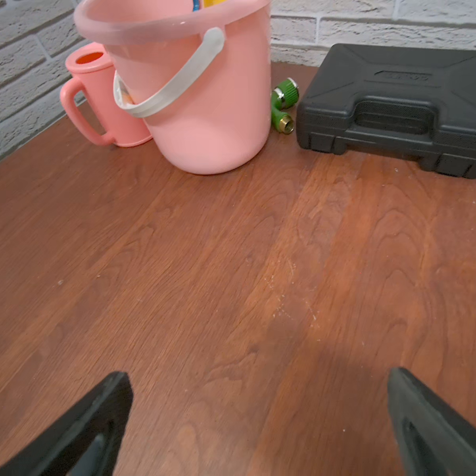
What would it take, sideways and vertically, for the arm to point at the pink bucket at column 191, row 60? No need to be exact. Just 7 cm left and 11 cm up.
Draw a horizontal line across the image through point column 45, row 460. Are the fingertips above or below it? In the image, the fingertips are above point column 45, row 460.
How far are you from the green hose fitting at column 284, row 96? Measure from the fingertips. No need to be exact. I'd put it at 42 cm.
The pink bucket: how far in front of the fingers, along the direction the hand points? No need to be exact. Looks like 22 cm.
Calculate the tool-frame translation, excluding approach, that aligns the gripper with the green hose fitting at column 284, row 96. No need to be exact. It's 3 cm right and 8 cm up in the gripper's frame.
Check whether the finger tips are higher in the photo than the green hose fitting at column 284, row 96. No.
